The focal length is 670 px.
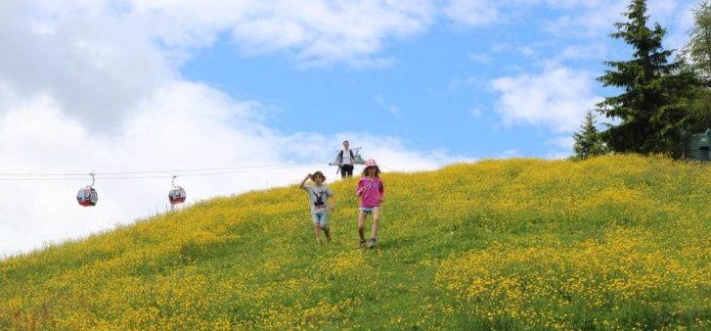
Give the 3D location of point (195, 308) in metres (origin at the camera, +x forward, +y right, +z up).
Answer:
(14.22, -3.39, -3.03)

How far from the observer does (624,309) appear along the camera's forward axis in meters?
10.8

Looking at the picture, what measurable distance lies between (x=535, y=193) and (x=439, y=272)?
461 inches

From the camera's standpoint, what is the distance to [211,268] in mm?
19394

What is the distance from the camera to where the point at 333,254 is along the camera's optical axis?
59.8ft

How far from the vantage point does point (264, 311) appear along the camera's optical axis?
1342cm

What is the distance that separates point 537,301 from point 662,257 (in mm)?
4608

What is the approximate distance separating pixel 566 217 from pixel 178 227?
15206mm

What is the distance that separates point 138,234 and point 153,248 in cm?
374

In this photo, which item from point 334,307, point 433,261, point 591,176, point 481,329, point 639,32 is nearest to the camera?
point 481,329

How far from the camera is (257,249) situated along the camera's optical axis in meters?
21.5

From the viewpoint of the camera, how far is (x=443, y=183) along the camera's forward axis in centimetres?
2975

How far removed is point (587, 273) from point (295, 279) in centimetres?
665

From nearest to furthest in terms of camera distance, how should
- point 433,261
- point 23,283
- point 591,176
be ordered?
point 433,261 < point 23,283 < point 591,176

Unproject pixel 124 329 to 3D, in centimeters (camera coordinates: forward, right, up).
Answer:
(1311, -450, -320)

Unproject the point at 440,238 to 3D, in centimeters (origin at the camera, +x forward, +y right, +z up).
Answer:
(1850, 234, -201)

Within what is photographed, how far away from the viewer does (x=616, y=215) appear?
1993 cm

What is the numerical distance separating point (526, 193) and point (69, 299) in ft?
52.1

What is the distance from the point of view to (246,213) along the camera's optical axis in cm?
2702

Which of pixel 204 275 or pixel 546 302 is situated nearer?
pixel 546 302

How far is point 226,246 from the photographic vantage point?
22.8m

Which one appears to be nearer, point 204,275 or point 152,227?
point 204,275

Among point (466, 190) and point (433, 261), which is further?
point (466, 190)
